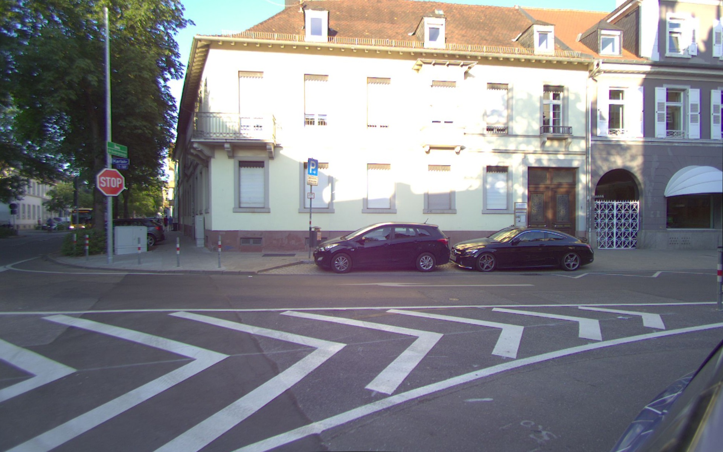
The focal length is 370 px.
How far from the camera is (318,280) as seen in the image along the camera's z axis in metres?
9.69

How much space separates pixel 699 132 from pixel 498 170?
992cm

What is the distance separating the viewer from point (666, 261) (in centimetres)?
1314

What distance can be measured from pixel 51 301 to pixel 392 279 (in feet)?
23.5

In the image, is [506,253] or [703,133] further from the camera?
[703,133]

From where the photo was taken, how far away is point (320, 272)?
11.2 m

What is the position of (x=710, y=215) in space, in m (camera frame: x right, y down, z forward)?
(17.87, -0.31, 18.91)

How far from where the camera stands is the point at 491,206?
16811mm

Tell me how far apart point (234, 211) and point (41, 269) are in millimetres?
6378

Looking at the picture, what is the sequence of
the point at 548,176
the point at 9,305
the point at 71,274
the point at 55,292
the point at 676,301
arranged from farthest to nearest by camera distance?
the point at 548,176 → the point at 71,274 → the point at 55,292 → the point at 676,301 → the point at 9,305

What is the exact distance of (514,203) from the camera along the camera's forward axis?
16690 mm

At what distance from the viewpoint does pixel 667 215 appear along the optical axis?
1744 cm

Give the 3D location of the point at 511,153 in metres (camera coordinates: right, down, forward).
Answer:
(6.93, -2.94, 16.68)

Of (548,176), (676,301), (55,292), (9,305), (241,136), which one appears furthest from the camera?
(548,176)

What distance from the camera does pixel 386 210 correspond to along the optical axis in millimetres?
16060

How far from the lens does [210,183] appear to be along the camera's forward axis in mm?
15904

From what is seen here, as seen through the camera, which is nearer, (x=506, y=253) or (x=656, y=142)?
(x=506, y=253)

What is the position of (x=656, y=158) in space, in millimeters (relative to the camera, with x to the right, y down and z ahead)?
(13948, -2843, 17391)

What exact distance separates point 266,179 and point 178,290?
8.23 metres

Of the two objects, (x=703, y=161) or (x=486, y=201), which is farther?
(x=703, y=161)

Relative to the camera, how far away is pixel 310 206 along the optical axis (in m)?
15.9

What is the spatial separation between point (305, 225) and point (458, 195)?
6781 mm

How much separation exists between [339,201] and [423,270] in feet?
18.2
